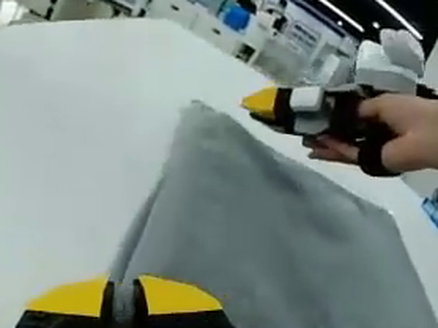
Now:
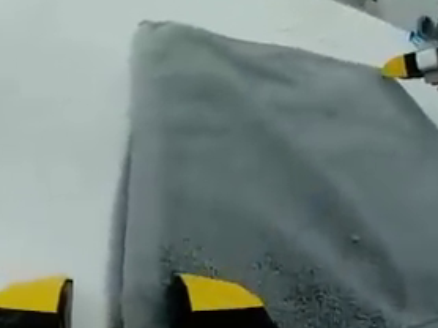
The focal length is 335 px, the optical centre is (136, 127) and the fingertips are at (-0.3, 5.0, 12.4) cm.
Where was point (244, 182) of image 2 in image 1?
[244, 251]
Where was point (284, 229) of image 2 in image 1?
[264, 300]
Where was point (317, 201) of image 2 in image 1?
[296, 289]
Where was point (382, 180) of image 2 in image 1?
[354, 299]
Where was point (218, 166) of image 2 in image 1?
[225, 232]
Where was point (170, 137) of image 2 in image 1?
[196, 194]
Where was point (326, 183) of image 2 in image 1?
[308, 280]
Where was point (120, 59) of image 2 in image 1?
[167, 122]
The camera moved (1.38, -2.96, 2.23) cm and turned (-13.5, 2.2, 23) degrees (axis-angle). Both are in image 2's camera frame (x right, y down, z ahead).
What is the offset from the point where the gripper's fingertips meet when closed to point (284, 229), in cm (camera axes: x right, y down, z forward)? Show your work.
Same point in image 1: (264, 300)
Lens distortion: too large to triangulate
Depth ≈ 15.8 cm
Right of the camera ≈ 7.8 cm
Down from the camera ≈ 5.4 cm
From the fingertips = (right, down, depth) − fingertips = (7.8, 5.4, 15.8) − (-0.3, 5.0, 12.4) = (8.1, 0.4, 3.4) cm
If I closed now, would that point be between the fingertips? no
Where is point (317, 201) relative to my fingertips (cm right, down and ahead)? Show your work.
Same point in image 1: (296, 289)
Lens distortion: too large to triangulate
Depth ≈ 17.8 cm
Right of the camera ≈ 11.0 cm
Down from the camera ≈ 4.5 cm
From the fingertips = (right, down, depth) − fingertips = (11.0, 4.5, 17.8) − (-0.3, 5.0, 12.4) = (11.3, -0.5, 5.4) cm
If I closed now, would that point be between the fingertips? no
